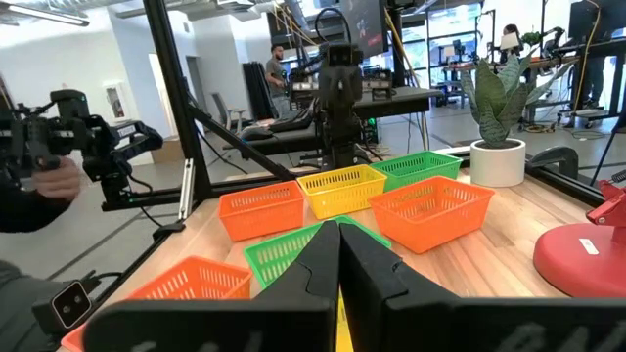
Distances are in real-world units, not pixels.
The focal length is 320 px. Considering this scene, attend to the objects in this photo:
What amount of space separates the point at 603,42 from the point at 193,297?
468.2 cm

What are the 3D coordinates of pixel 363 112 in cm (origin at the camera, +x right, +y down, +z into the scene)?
(18.1, -23.0, 110.9)

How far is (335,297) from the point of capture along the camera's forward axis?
0.060 m

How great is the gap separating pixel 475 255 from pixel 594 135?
151.59 inches

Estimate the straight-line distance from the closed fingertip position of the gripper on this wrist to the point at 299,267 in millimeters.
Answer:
40

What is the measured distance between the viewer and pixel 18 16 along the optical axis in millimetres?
4137

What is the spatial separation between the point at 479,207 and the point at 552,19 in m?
4.501

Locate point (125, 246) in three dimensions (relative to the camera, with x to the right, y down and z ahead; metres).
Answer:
(-1.508, 0.551, 2.574)

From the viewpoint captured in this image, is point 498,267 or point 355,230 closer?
point 355,230

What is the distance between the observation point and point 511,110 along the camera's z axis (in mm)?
568

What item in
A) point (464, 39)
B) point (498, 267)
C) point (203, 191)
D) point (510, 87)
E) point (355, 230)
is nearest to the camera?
point (355, 230)

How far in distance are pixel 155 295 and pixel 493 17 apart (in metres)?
4.957

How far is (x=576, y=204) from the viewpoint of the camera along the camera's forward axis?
501 mm

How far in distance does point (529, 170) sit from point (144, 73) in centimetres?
530.8

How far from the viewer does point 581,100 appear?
3639 mm

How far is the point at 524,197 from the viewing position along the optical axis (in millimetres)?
552

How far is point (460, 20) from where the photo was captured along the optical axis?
4200mm

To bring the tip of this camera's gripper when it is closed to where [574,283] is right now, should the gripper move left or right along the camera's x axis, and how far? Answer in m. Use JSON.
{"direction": "right", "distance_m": 0.258}

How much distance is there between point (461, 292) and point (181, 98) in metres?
0.678

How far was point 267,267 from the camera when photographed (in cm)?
40.0

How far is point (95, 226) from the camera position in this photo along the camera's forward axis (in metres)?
3.105

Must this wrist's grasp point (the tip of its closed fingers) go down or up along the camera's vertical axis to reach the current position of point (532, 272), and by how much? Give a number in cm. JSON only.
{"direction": "down", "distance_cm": 9.1}

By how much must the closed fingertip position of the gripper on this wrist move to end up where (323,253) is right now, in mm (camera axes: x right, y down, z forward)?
(-8, 0, -30)

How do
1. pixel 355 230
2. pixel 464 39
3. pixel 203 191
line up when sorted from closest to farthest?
pixel 355 230 → pixel 203 191 → pixel 464 39

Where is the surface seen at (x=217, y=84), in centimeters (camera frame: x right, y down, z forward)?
(-142.1, -143.4, 482.9)

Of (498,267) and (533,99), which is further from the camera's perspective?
(533,99)

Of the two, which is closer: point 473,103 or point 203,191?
point 473,103
